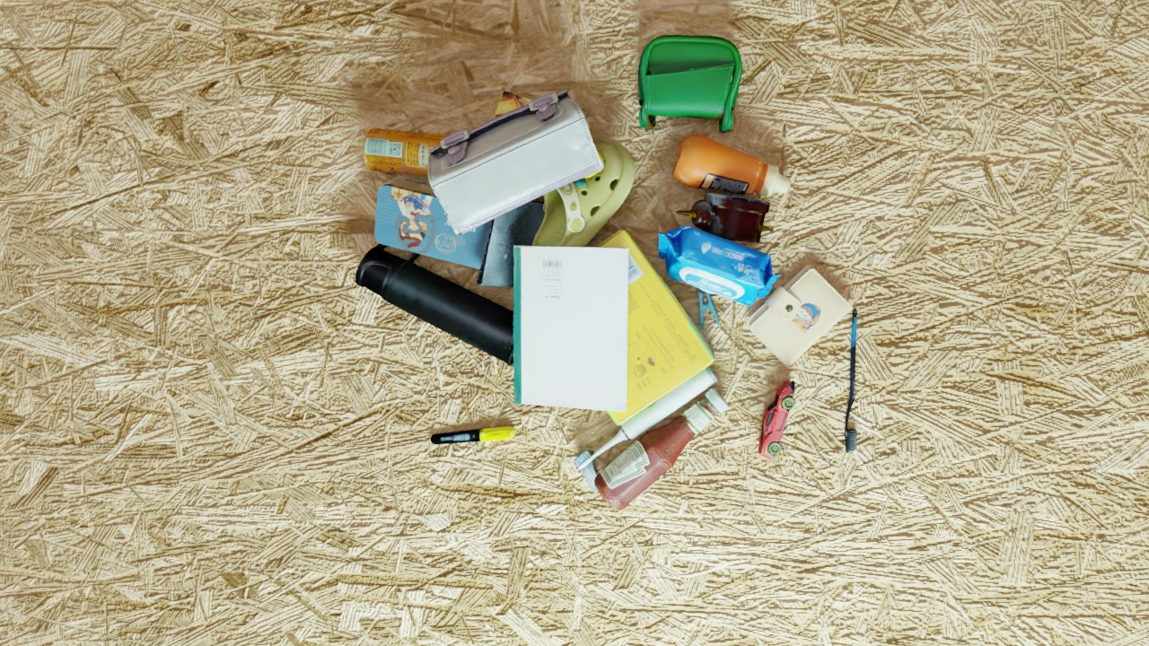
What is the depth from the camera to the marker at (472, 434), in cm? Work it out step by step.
Opposite edges: (430, 439), (515, 432)
Real span across the line of sight ≈ 11.9 cm
Span in pixels = √((515 − 430)² + (439 − 432)²) = 85 px
Focal length ≈ 820 px
Depth = focal length × real span ÷ span in pixels = 820 × 11.9 ÷ 85 = 114.8 cm
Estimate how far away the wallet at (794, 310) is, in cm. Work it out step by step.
Opposite edges: (763, 344), (831, 285)
Real span across the line of sight ≈ 11.7 cm
Span in pixels = √((831 − 763)² + (344 − 285)²) = 90 px
Depth = focal length × real span ÷ span in pixels = 820 × 11.7 ÷ 90 = 106.6 cm
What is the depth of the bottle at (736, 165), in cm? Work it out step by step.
Opposite edges: (676, 156), (789, 181)
Real span across the line of sight ≈ 14.8 cm
Span in pixels = √((789 − 676)² + (181 − 156)²) = 116 px
Depth = focal length × real span ÷ span in pixels = 820 × 14.8 ÷ 116 = 104.6 cm
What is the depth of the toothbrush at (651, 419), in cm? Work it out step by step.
Opposite edges: (577, 465), (714, 374)
Real span across the line of sight ≈ 22.0 cm
Span in pixels = √((714 − 577)² + (465 − 374)²) = 164 px
Depth = focal length × real span ÷ span in pixels = 820 × 22.0 ÷ 164 = 110.0 cm
